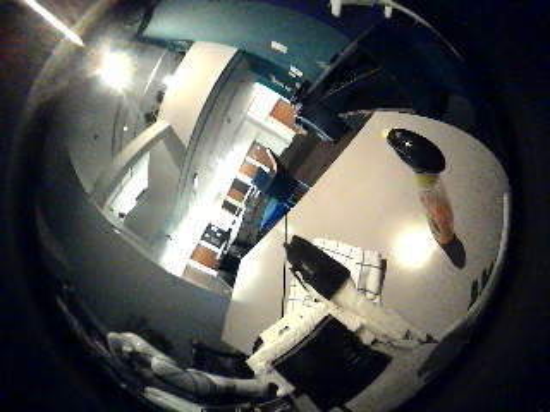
Q1. How far is pixel [232, 175] to pixel [315, 208]?
Options: 22.31 m | 5.77 m | 11.35 m | 43.88 m
A1. 5.77 m

Q2. How far is pixel [167, 193] to pixel [222, 301]?
Options: 2.33 m | 5.64 m | 3.63 m
A2. 3.63 m

Q3. How far is pixel [248, 145] to pixel [342, 115]?
Options: 6.90 m | 4.54 m
A3. 4.54 m

Q4. How far into the scene is pixel [315, 208], counting from the camera?
Options: 0.63 m | 2.35 m | 0.33 m | 1.22 m
A4. 0.63 m

Q5. Which sits closer to the camera, pixel [342, 115] or pixel [167, 193], in this frame?
Options: pixel [167, 193] | pixel [342, 115]
A5. pixel [342, 115]

